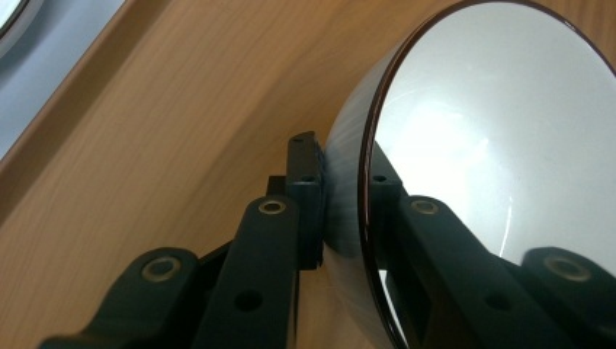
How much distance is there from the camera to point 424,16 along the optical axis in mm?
165

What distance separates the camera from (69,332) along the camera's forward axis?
12.4 centimetres

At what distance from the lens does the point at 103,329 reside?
0.046m

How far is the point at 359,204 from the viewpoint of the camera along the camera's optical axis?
7.7 centimetres

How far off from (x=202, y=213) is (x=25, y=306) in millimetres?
74

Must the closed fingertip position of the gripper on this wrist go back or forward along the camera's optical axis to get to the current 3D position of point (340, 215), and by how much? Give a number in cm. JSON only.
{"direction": "back", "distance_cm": 2.3}

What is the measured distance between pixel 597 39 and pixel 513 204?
0.125m

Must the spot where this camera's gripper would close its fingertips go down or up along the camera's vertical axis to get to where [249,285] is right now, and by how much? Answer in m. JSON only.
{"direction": "down", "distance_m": 0.024}

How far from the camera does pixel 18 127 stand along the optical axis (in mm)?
127

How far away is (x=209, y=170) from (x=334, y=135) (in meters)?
0.064

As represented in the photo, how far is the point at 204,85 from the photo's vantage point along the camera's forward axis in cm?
14.0

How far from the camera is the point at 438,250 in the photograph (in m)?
0.060

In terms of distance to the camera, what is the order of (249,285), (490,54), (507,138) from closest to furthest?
(249,285)
(490,54)
(507,138)

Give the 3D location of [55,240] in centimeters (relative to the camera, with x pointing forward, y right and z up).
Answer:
(12.5, -10.1, -2.6)

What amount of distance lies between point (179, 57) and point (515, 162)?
0.158m

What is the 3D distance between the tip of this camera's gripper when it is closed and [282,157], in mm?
41

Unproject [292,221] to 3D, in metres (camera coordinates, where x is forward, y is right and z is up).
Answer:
(0.070, -0.003, -0.010)

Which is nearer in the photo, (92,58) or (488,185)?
(92,58)

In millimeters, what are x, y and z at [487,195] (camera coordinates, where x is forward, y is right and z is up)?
(152, 87, -10)

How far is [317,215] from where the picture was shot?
3.19 inches

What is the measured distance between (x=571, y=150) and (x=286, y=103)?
0.393 feet

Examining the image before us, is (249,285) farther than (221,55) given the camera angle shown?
No

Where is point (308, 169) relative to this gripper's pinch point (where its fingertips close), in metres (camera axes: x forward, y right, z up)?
(-0.020, -0.005, -0.003)

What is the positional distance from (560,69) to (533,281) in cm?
9.2

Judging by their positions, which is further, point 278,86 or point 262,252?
point 278,86

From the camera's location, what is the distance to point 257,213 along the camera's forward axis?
0.074 meters

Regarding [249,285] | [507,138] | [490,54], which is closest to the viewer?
[249,285]
